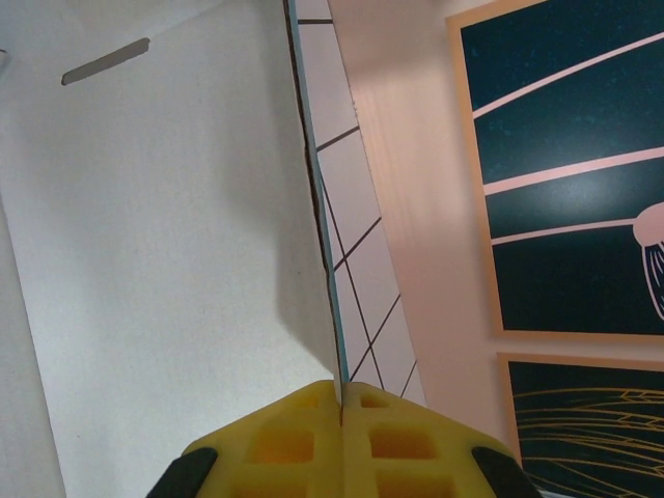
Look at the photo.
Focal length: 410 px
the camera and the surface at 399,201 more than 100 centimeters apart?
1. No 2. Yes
1
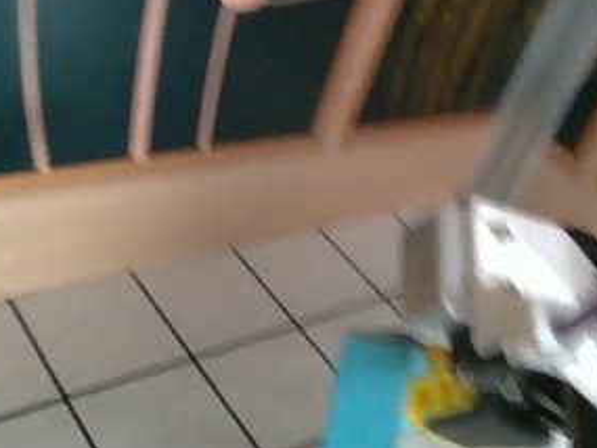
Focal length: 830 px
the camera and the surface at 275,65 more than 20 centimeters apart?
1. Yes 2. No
1
